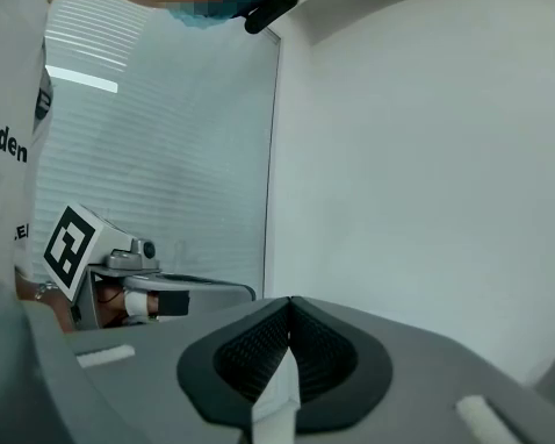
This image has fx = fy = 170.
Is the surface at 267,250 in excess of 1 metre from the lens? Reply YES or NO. NO.
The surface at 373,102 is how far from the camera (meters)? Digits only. 0.658
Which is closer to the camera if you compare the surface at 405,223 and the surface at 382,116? surface at 405,223
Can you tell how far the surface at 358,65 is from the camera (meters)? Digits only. 0.721
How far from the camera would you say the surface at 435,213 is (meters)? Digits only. 0.468
